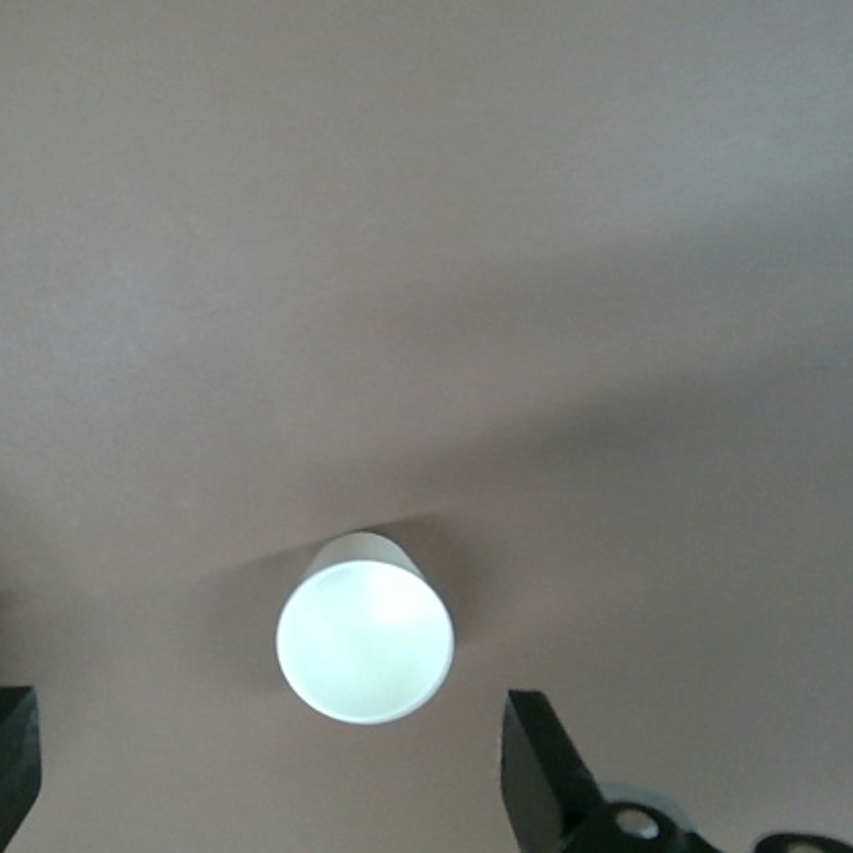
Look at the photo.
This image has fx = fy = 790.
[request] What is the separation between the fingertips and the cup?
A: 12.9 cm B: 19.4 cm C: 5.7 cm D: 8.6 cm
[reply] B
